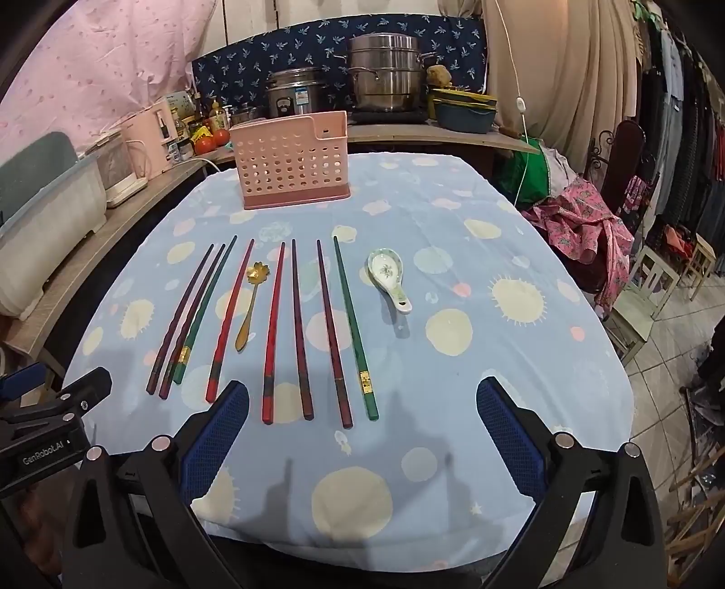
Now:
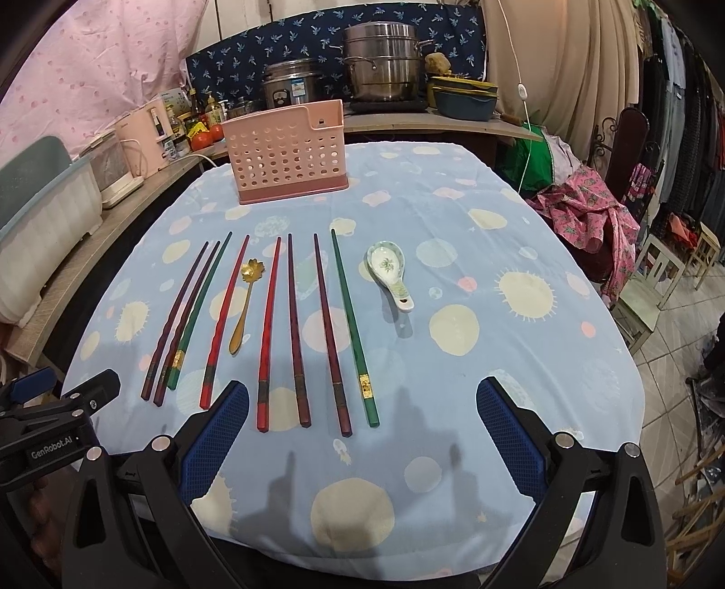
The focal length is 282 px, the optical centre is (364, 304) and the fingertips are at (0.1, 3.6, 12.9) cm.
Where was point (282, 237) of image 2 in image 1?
[286, 242]
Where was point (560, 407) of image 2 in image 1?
[551, 407]
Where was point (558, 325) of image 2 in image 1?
[549, 330]
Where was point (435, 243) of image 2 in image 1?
[432, 251]
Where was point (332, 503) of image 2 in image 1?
[331, 494]
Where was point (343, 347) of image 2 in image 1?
[344, 346]
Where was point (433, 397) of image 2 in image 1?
[429, 395]
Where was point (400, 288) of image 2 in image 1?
[399, 292]
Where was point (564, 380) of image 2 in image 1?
[554, 381]
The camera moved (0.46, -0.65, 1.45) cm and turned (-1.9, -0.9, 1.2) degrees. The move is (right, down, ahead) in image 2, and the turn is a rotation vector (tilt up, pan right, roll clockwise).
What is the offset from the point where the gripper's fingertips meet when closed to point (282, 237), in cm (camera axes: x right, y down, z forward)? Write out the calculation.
In image 1: (286, 242)
Lens distortion: small
With the camera's turn undone = (286, 242) rotated by (1.9, 0.9, -1.2) degrees = (289, 234)
Parallax in x = 289 - 282 = 7 px, too small to triangulate
Depth by eye: about 33.8 cm
Right of the camera: about -10.3 cm
Down from the camera: about -8.5 cm
Offset = (right, down, depth) - fingertips = (-10.3, -8.5, 33.8) - (0.1, 3.6, 12.9) = (-10.4, -12.1, 20.9) cm
Would the fingertips close on that exact spot? no
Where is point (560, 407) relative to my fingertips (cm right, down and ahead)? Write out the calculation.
In image 1: (551, 407)
Lens distortion: too large to triangulate
Depth by eye: about 16.9 cm
Right of the camera: about 15.3 cm
Down from the camera: about 8.1 cm
Offset = (right, down, depth) - fingertips = (15.3, 8.1, 16.9) - (0.1, 3.6, 12.9) = (15.2, 4.5, 4.0) cm
Would the fingertips close on that exact spot? no
